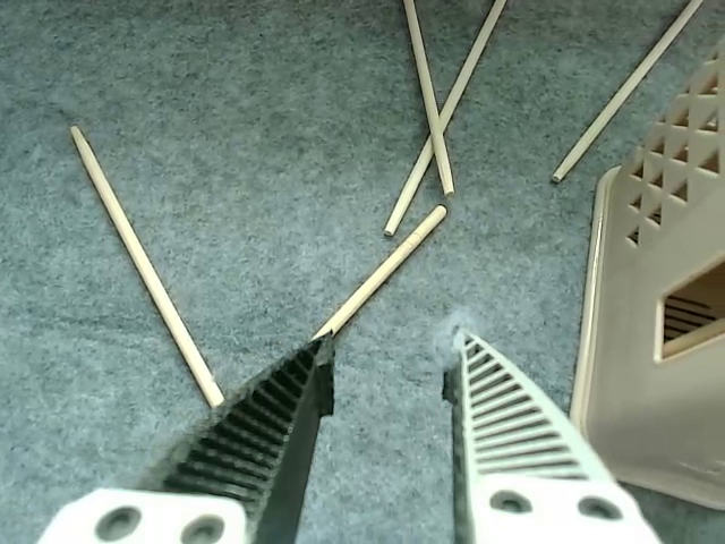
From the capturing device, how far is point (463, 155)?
9.77 inches

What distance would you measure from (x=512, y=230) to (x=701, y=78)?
88 millimetres

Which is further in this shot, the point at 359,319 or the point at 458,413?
the point at 359,319

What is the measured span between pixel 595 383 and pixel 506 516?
14.2 centimetres

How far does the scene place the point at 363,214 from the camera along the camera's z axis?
0.23 meters

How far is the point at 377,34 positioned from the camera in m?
0.28

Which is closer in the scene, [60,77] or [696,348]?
[696,348]

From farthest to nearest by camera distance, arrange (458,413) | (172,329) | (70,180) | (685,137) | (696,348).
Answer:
(70,180) → (172,329) → (685,137) → (696,348) → (458,413)

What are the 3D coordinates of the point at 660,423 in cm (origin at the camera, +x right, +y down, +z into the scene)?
(8.7, 4.4, 15.0)

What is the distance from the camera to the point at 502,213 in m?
0.24

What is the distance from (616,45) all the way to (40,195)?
0.30m

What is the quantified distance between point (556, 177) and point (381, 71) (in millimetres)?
105

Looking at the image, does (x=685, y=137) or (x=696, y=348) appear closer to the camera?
(x=696, y=348)

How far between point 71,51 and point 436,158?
199mm

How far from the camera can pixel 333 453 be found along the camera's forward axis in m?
0.19

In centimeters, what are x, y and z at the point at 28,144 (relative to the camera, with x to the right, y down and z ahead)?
(-15.8, -6.1, 24.4)

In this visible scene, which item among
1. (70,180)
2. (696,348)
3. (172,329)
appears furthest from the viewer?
(70,180)

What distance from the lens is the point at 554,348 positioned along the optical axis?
210mm

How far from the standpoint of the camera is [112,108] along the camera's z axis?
0.833ft

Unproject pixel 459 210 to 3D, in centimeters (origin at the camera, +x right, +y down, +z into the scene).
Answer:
(4.5, -2.8, 23.5)

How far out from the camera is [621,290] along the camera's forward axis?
19.6cm

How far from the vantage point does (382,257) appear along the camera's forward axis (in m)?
0.22

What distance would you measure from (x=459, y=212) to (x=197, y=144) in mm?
129
